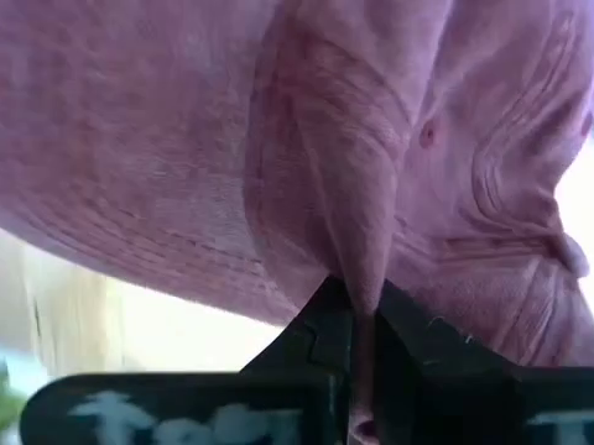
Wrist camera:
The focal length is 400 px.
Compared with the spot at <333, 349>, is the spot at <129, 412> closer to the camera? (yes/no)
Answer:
yes
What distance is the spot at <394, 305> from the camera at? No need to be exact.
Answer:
8 centimetres
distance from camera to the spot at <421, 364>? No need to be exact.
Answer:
6 centimetres
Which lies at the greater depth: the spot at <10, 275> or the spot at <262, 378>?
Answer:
the spot at <10, 275>
